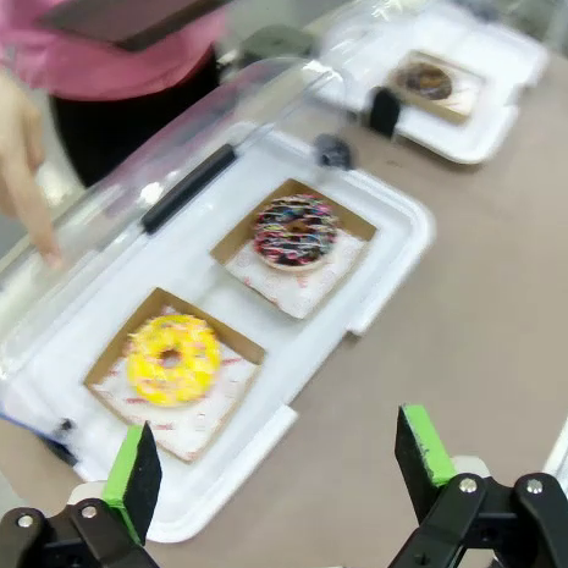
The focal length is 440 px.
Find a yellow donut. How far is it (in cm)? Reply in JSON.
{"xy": [175, 349], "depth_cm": 42.8}
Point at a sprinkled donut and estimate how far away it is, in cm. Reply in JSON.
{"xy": [294, 231], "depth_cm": 46.8}
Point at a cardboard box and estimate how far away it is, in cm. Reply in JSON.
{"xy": [457, 106], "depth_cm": 59.8}
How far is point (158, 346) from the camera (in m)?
0.422
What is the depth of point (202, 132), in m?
0.352
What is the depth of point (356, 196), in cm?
51.9
